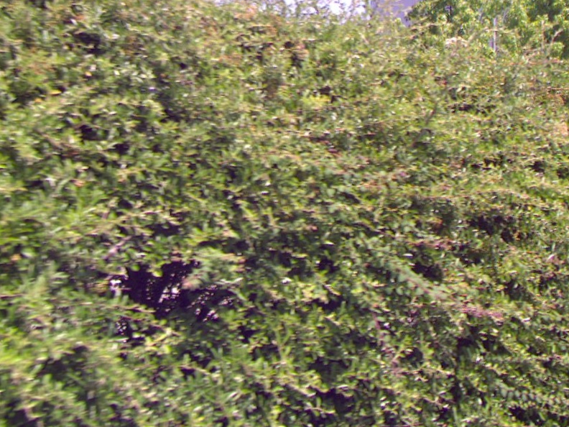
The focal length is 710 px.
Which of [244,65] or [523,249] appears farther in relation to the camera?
[523,249]

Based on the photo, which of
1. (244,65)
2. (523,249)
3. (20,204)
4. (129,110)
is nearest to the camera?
(20,204)

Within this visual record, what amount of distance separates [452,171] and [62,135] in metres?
1.21

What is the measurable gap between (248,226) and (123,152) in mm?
348

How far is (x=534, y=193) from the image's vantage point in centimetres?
238

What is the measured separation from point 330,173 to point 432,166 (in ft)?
1.70

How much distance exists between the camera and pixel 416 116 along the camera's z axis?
211 cm

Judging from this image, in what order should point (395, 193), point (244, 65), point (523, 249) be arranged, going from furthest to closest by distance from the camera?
point (523, 249)
point (244, 65)
point (395, 193)

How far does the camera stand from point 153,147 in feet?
5.49

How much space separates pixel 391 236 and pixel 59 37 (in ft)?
3.35

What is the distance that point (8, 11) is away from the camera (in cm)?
3129

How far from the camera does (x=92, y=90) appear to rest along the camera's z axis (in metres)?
1.65

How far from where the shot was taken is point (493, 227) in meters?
2.31

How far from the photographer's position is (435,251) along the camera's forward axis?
2081 mm

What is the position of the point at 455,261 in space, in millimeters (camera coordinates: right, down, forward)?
(493, 131, 2145)

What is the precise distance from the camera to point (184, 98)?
1.81 m

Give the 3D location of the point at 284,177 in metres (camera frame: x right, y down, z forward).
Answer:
(0.00, -0.09, 1.87)

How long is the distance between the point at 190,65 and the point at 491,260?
101 cm

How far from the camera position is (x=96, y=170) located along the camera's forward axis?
1538 millimetres

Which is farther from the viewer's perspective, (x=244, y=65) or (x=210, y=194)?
(x=244, y=65)

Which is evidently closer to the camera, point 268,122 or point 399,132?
point 268,122

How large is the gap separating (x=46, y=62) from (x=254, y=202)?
62 cm

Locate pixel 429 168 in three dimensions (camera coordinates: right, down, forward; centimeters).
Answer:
(40, -12, 201)
